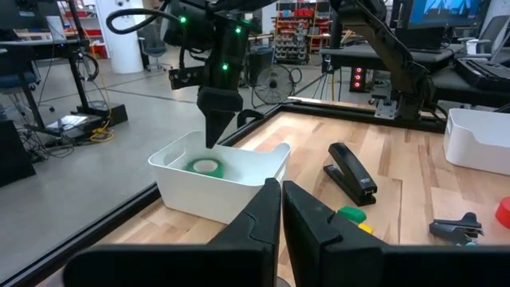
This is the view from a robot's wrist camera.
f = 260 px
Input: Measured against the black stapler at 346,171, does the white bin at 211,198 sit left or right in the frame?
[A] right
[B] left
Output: [B]
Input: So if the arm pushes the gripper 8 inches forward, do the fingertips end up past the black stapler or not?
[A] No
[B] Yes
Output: [A]
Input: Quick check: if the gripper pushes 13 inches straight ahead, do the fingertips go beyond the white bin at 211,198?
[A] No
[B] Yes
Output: [B]
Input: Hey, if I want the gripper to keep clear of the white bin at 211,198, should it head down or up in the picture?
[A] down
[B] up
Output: [B]
